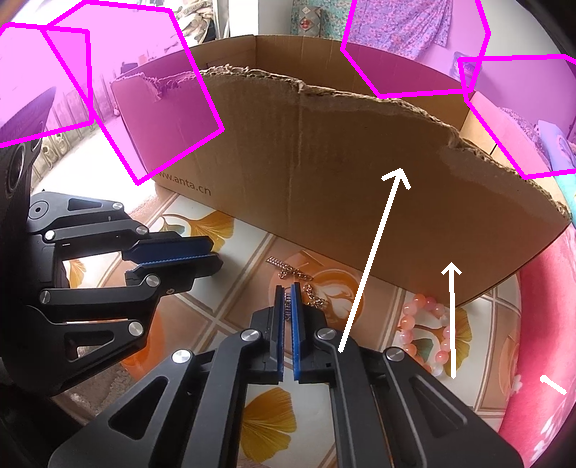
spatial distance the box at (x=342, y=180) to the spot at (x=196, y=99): 8.0 centimetres
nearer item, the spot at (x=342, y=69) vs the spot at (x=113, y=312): the spot at (x=113, y=312)
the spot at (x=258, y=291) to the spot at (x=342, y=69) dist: 26.8 centimetres
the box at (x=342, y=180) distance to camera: 9.3 centimetres
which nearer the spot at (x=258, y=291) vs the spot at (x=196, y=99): the spot at (x=196, y=99)
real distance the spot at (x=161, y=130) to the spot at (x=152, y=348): 14.2 centimetres
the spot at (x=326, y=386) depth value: 10.1 centimetres
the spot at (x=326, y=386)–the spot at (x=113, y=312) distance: 11.6 centimetres
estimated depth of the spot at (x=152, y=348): 10.7 centimetres
